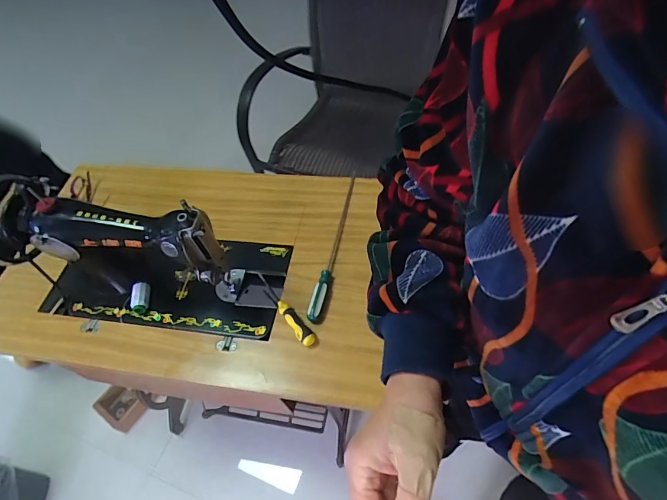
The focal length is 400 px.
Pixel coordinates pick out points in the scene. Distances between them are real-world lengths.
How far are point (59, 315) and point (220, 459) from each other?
2.553 ft

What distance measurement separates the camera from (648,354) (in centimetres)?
18.8

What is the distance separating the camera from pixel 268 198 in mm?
793

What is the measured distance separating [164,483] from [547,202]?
136.1 centimetres

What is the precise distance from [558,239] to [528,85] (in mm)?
86

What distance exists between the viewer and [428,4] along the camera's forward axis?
1.232m

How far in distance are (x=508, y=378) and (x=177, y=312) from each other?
0.532 meters

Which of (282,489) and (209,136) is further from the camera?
(209,136)

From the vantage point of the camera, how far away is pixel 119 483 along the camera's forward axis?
1194mm

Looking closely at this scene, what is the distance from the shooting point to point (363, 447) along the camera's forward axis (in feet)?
0.934

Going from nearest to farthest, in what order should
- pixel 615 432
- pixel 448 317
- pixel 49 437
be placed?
pixel 615 432, pixel 448 317, pixel 49 437

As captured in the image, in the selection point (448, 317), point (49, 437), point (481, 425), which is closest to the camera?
point (448, 317)

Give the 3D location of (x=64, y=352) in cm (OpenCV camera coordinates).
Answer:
(-43.8, 16.7, 65.8)

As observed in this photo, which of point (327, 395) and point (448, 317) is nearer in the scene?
point (448, 317)

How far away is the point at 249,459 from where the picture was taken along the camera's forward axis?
1229 millimetres

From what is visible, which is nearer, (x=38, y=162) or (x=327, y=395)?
(x=327, y=395)

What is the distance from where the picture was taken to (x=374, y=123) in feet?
4.996

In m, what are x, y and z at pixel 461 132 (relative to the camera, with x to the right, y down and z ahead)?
(0.085, -0.078, 0.269)

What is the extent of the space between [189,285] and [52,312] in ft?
0.814

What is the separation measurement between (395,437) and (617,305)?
0.531 feet

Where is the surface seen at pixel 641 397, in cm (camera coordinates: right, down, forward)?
(15.2, 7.3, 19.9)

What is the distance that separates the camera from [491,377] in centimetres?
33.6

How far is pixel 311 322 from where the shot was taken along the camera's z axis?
625 mm
